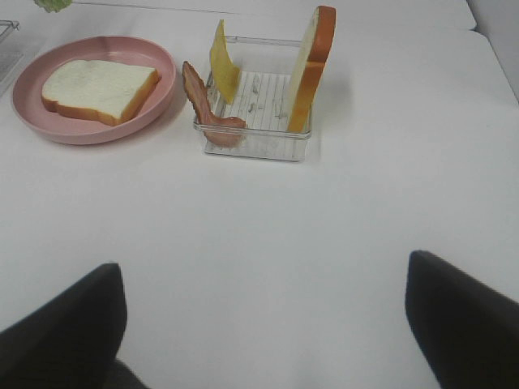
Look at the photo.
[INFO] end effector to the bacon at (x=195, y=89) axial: 36cm
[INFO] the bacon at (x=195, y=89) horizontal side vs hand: left
